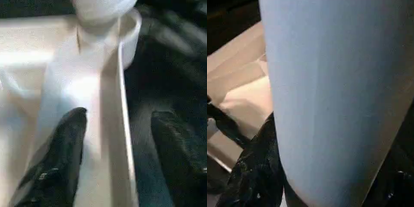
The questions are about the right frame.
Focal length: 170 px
Q1. What's the extra depth of the spot at column 222, row 169 beyond the spot at column 328, row 151? Measure in m. Just the number.
A1. 0.147

Q2. Work out how far the spot at column 394, row 178 is from the camera's viewpoint. Measure in m. Just the number.
A2. 0.066

Q3. Give the depth of the spot at column 390, row 175 relative to the camera. Measure in m. Just the number.
A3. 0.067

Q4. What distance is the spot at column 265, row 154 from the camera at? Measure in m. Just the number.
A4. 0.067

Q5. How distant is the spot at column 328, row 151 from the spot at column 265, row 154? Measure in m. Just the number.
A5. 0.027

Q6. How distant is the spot at column 388, row 172 from the spot at column 394, row 178? Measure in m. Just the number.
A6. 0.003

Q7. Estimate the distance from the camera to the spot at column 388, row 172. Measure in m. Just the number.
A7. 0.068

